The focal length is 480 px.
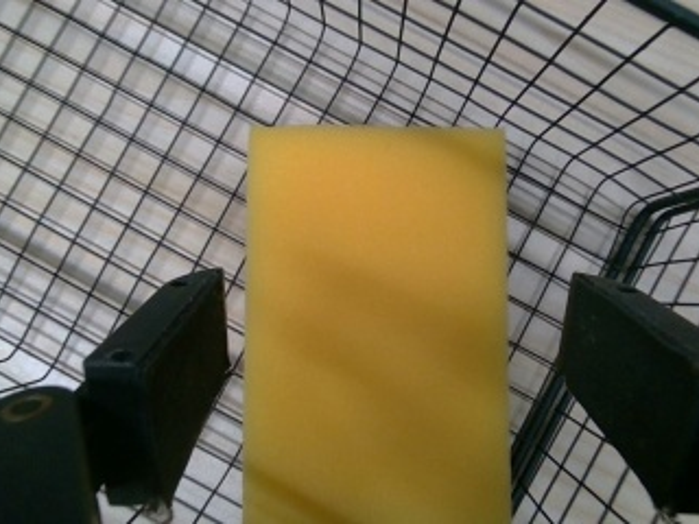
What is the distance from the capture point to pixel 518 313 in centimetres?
15.8

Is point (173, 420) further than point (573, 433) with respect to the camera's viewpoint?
No

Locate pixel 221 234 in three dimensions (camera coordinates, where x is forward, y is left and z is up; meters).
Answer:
(0.158, 0.043, 0.009)

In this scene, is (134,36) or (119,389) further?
(134,36)

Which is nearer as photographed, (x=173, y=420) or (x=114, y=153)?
(x=173, y=420)

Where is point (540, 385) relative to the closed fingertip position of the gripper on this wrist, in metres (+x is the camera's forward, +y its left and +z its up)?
(0.045, -0.055, -0.035)

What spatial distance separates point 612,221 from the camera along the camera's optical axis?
160 millimetres

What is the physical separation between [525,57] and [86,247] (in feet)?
0.530

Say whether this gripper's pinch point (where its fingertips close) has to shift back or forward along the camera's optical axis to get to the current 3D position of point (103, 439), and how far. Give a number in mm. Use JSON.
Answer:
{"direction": "back", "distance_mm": 47}

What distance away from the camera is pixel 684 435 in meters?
0.065

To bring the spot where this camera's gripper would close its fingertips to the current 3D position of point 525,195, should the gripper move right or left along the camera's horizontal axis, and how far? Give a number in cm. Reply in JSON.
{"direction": "right", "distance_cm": 5.1}

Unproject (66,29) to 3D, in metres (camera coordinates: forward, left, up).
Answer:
(0.163, 0.098, 0.081)

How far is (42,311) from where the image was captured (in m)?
0.158

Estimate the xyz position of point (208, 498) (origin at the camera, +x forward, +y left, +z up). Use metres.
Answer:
(0.155, 0.046, -0.078)

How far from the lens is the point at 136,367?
0.204 ft

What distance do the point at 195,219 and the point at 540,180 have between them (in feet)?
0.383

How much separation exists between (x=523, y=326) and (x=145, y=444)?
0.415 ft

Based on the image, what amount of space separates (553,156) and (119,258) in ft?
0.492

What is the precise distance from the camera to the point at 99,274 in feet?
0.517

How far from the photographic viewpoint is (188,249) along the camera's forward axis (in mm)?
158

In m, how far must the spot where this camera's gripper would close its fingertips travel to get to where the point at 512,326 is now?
0.066

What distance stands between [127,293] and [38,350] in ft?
0.117

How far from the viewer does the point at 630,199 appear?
0.527ft

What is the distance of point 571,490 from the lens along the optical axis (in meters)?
0.156

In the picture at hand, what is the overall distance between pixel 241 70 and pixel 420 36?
6.2 centimetres
